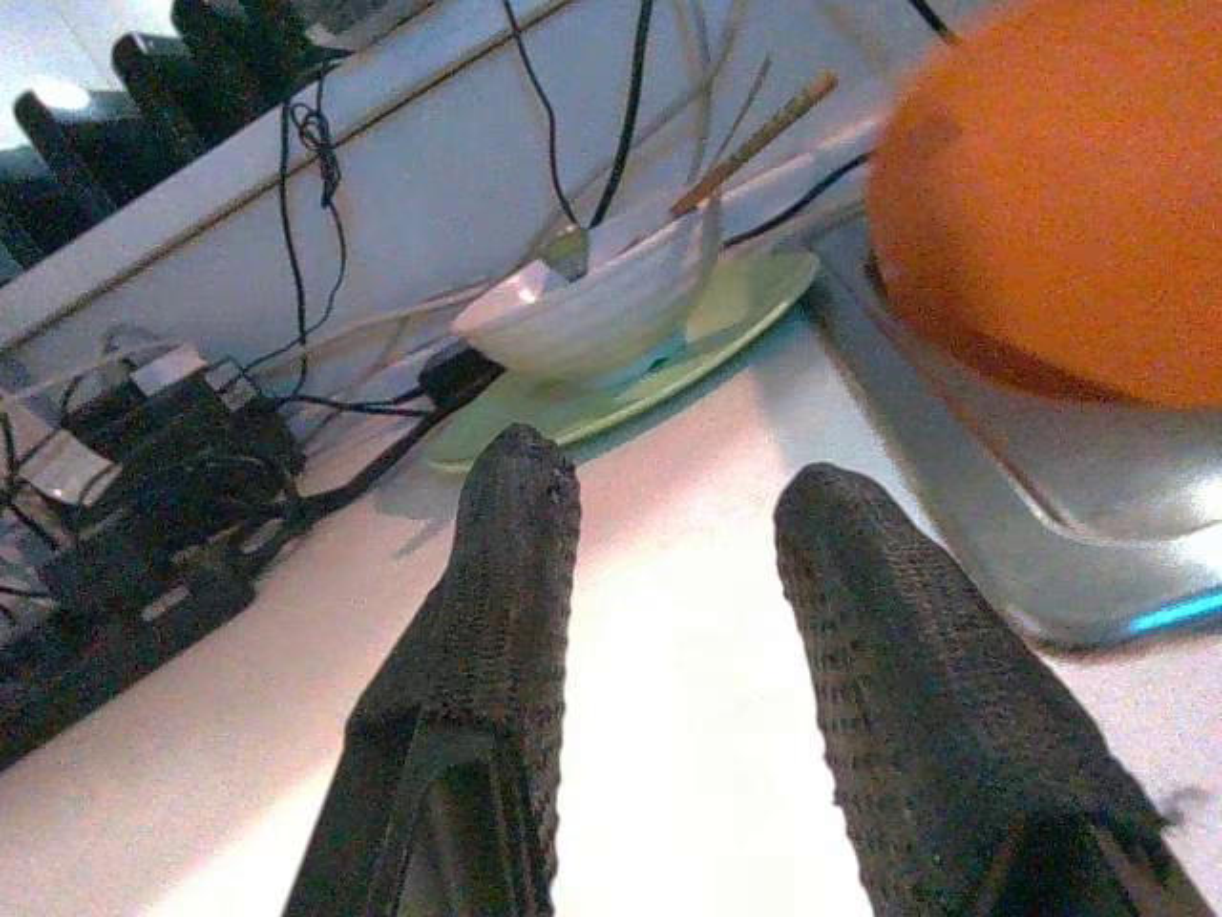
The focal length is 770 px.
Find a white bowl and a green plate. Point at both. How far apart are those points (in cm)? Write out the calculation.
White bowl: at (592, 333), depth ≈ 35.2 cm
Green plate: at (749, 295), depth ≈ 40.8 cm
Difference across the image ≈ 8.9 cm
Depth difference = 40.8 - 35.2 = 5.6 cm
Straight-line distance = √(difference across the image² + depth difference²) = √(8.9² + 5.6²) = 10.5 cm
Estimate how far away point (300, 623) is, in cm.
35.6
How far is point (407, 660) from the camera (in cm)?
6.6
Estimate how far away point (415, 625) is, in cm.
7.0
